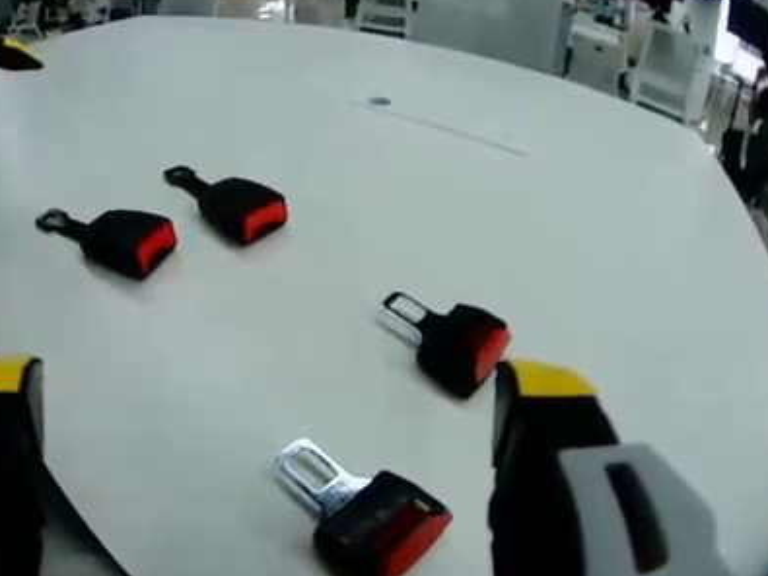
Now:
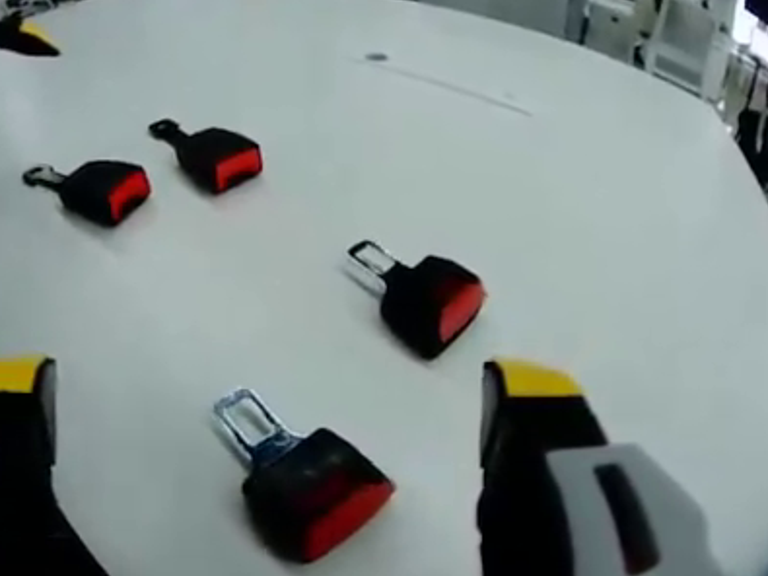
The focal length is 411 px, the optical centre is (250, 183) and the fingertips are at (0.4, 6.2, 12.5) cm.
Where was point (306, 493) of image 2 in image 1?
[379, 531]
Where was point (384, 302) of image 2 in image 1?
[420, 351]
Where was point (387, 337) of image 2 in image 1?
[425, 382]
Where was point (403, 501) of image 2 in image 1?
[457, 526]
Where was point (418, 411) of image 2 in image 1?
[459, 446]
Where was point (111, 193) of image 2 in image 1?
[139, 246]
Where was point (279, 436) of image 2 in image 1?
[341, 482]
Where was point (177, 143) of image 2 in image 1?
[197, 191]
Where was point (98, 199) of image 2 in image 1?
[123, 250]
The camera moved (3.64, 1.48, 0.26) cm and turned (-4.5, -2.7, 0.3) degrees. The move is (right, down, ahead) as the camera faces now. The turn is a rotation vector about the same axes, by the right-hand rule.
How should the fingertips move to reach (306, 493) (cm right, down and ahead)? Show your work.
In image 1: (379, 531)
Lens distortion: too large to triangulate
Estimated depth ≈ 12.0 cm
Right of the camera ≈ 2.1 cm
Down from the camera ≈ 11.5 cm
From the fingertips = (right, down, depth) − fingertips = (2.1, 11.5, 12.0) − (0.4, 6.2, 12.5) = (1.7, 5.3, -0.5) cm
If I closed now, would that point be between the fingertips? no
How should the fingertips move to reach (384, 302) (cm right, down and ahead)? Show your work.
In image 1: (420, 351)
Lens distortion: too large to triangulate
Estimated depth ≈ 21.2 cm
Right of the camera ≈ 7.3 cm
Down from the camera ≈ 6.5 cm
From the fingertips = (right, down, depth) − fingertips = (7.3, 6.5, 21.2) − (0.4, 6.2, 12.5) = (6.9, 0.3, 8.7) cm
If I closed now, would that point be between the fingertips? no
